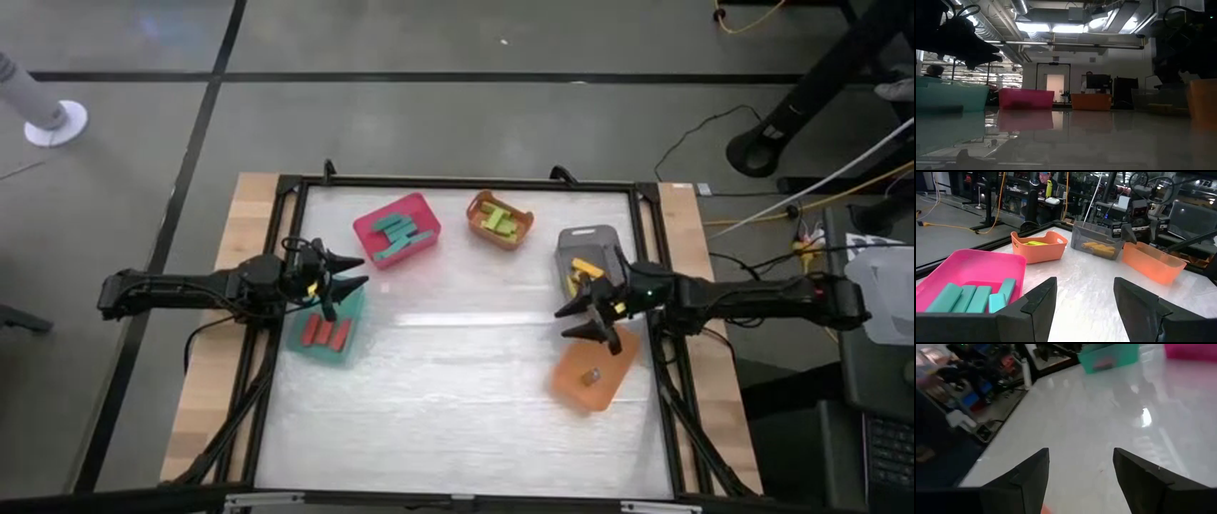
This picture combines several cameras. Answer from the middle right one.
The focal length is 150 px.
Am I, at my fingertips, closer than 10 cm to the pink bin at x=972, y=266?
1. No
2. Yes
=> 1
